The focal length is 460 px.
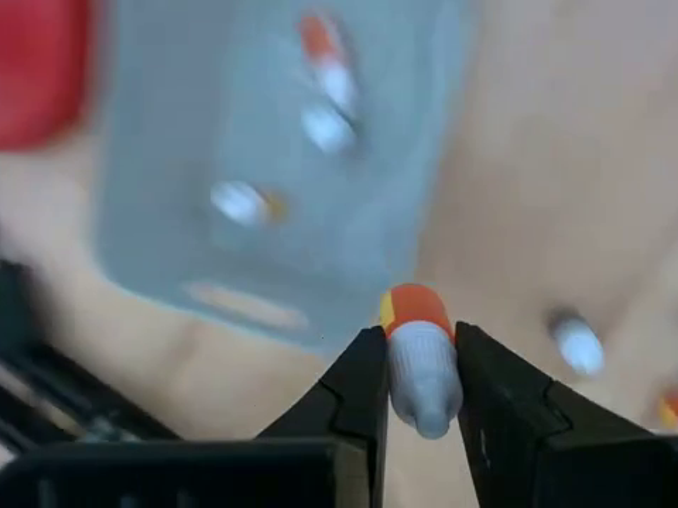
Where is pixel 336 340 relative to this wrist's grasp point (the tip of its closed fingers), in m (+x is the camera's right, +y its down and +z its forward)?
(-0.019, 0.031, 0.160)

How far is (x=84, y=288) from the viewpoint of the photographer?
0.305 m

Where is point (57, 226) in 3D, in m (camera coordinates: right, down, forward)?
(-0.177, -0.017, 0.301)

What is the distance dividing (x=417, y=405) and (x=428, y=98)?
187 millimetres

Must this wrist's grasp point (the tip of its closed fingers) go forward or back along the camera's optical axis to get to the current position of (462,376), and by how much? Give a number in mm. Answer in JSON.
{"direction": "back", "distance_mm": 21}

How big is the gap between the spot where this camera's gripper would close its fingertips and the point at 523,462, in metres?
0.049

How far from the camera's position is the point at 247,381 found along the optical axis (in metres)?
0.286

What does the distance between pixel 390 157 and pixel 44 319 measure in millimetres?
251

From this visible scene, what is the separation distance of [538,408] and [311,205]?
0.667ft

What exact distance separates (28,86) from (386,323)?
0.260 metres

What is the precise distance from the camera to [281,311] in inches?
10.68

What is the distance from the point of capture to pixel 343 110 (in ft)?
0.794

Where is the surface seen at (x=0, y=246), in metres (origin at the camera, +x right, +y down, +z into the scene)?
(-0.219, -0.005, 0.312)

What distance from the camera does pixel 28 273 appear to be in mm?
310

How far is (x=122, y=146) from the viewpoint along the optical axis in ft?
0.899

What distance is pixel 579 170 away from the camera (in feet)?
0.720

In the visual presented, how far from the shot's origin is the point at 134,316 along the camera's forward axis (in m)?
0.299

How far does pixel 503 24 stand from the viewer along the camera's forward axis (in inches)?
8.61

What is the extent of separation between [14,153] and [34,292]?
0.292ft

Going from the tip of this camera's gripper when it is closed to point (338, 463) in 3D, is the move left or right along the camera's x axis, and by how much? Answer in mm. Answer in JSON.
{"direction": "left", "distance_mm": 18}

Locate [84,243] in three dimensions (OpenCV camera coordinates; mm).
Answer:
(-160, -7, 299)

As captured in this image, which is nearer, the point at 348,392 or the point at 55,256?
the point at 348,392

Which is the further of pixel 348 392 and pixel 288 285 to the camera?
pixel 288 285

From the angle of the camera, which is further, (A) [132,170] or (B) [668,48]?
(A) [132,170]

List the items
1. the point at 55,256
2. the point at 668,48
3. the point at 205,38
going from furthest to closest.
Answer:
the point at 55,256
the point at 205,38
the point at 668,48

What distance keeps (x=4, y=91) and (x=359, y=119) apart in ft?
0.640

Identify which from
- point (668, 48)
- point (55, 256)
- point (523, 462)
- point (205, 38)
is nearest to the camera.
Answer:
point (523, 462)
